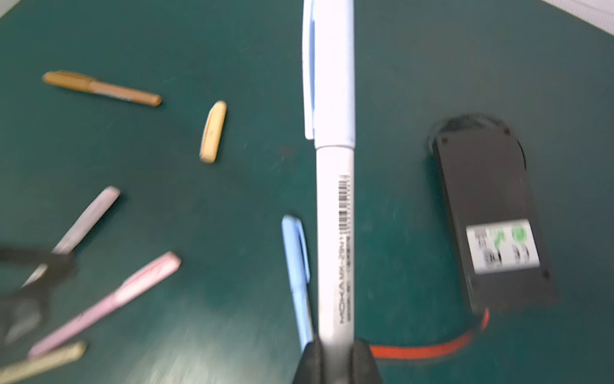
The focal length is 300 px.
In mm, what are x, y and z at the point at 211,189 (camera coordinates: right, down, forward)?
(-92, -3, 310)

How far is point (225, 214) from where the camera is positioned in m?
0.30

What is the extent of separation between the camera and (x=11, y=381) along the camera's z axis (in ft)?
0.96

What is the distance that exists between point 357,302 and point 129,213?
234 mm

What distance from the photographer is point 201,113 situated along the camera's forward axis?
335mm

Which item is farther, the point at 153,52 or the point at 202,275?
the point at 153,52

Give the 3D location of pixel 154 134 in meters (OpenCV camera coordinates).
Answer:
(-0.158, -0.058, 0.337)

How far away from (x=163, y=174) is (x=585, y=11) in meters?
0.47

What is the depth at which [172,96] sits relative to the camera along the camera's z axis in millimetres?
346

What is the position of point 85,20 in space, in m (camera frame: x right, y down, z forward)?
(-0.268, -0.198, 0.398)

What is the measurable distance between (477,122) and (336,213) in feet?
0.80

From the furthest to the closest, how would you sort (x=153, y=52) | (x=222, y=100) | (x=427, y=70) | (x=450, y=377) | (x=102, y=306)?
(x=153, y=52) → (x=222, y=100) → (x=427, y=70) → (x=102, y=306) → (x=450, y=377)

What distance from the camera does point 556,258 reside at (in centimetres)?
24.1

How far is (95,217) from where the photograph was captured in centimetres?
31.2

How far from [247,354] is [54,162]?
0.28 meters

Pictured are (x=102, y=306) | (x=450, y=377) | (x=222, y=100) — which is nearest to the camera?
(x=450, y=377)

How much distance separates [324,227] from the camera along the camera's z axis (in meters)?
0.09

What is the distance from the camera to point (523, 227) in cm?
22.8

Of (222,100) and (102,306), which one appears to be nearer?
(102,306)

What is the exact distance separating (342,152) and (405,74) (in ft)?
0.84

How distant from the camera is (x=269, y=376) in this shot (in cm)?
25.7

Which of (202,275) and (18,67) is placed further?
(18,67)
